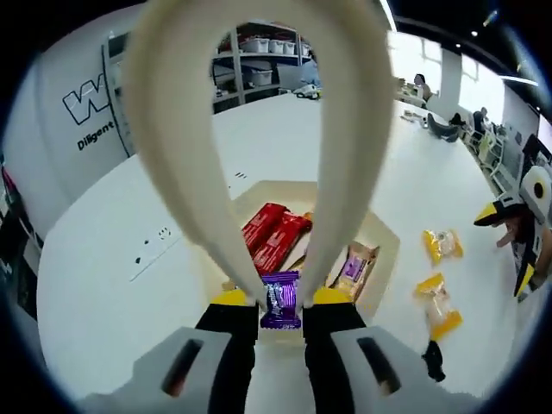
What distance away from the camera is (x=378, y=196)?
0.258 meters

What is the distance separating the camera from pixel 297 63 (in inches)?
97.80

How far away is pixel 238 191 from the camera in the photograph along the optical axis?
0.287m

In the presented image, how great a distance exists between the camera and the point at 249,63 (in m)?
2.053

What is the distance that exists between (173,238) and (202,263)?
0.090 m

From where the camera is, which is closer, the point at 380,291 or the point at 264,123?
the point at 380,291

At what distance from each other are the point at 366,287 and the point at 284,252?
0.087 meters

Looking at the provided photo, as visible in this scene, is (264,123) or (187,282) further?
(264,123)

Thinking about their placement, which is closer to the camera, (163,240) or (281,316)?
(281,316)

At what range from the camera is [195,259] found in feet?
0.644

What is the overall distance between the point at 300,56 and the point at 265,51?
85.8cm

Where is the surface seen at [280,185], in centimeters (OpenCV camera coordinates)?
(0.1, -2.8, 24.5)

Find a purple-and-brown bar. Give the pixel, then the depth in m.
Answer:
[351, 267], 0.152 m

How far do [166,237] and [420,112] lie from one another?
143.8 centimetres

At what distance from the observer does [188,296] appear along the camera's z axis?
161 millimetres

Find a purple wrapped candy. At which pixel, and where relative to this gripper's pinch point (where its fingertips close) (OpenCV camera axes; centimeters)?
[280, 312], offset (0.3, 1.3, -2.8)

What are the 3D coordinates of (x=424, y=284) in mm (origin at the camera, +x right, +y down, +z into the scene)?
(153, 82, 134)

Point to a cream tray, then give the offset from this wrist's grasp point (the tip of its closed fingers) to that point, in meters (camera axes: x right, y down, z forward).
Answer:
(276, 186), offset (-0.002, -0.078, 0.121)

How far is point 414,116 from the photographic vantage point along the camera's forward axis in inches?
26.61

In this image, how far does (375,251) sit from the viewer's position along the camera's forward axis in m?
0.168
